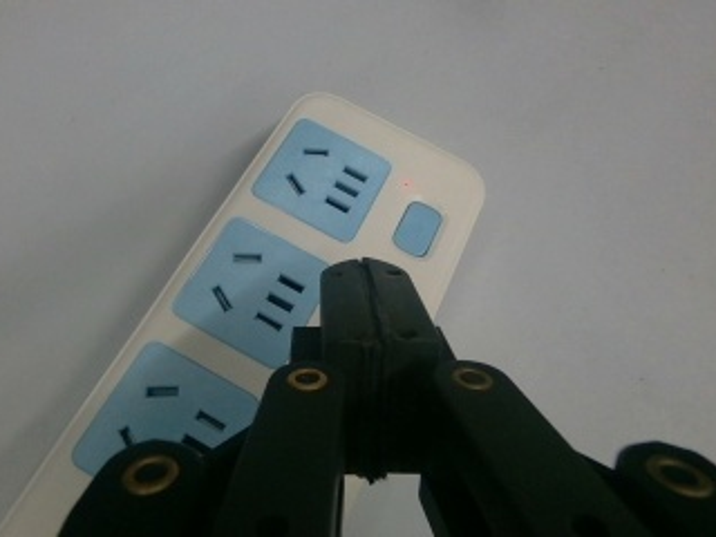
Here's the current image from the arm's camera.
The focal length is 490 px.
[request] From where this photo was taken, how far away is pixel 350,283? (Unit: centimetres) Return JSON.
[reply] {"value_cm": 9.6}
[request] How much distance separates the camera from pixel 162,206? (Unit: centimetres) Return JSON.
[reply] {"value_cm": 16.7}
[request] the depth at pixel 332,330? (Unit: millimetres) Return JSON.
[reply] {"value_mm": 81}
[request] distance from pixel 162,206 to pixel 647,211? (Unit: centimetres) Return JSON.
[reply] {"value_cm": 19.5}
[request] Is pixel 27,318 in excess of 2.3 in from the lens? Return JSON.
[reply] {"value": true}
